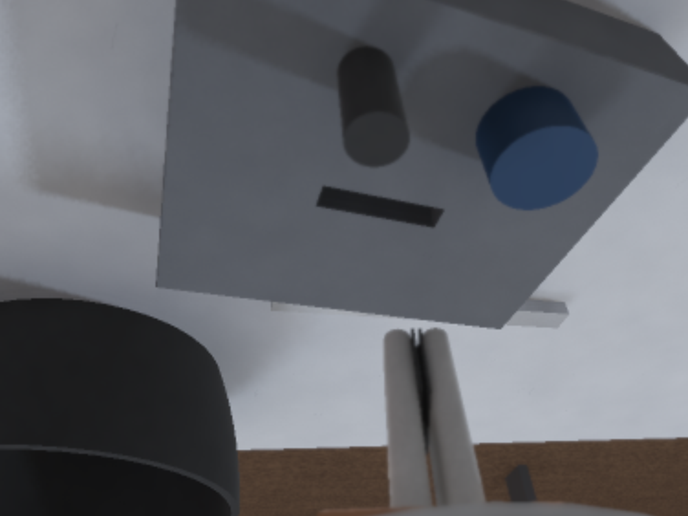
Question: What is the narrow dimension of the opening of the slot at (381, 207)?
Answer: 0.8 cm

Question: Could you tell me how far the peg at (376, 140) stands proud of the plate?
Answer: 2.6 cm

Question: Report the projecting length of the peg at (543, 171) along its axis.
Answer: 1.7 cm

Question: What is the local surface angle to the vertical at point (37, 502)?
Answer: 11 deg

